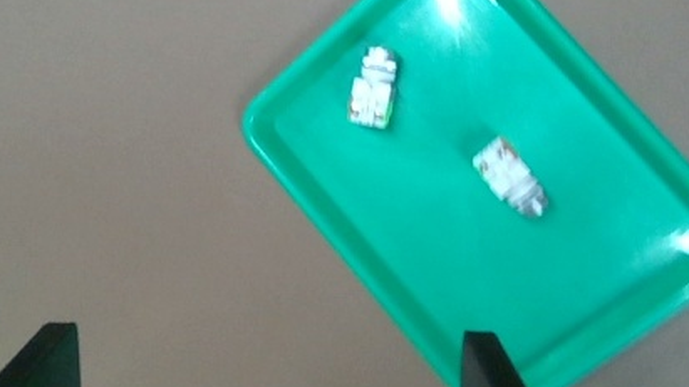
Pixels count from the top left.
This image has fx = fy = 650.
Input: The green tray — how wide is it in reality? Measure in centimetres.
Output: 33.9
